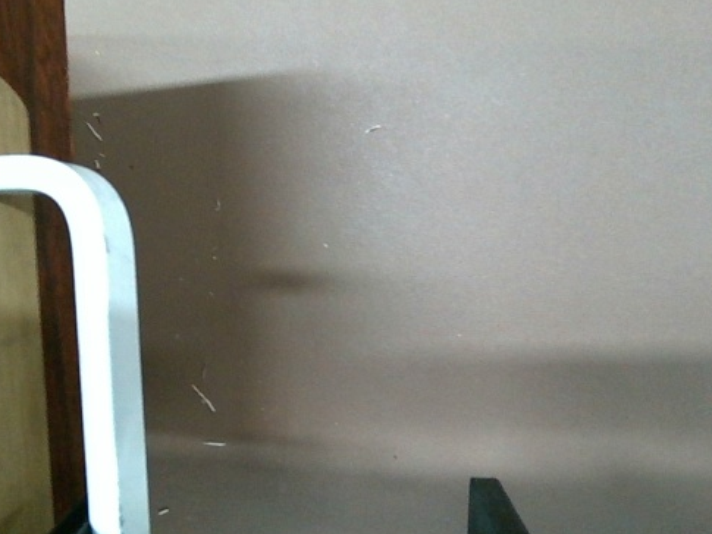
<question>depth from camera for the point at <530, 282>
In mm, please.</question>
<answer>242 millimeters</answer>
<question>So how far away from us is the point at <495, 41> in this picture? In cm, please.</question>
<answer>24.0 centimeters</answer>
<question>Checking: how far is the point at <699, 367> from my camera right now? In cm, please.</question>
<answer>23.1 centimeters</answer>
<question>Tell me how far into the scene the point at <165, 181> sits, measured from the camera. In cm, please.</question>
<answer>27.3 centimeters</answer>
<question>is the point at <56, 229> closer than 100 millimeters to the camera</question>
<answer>no</answer>
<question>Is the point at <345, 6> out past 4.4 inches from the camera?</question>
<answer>yes</answer>
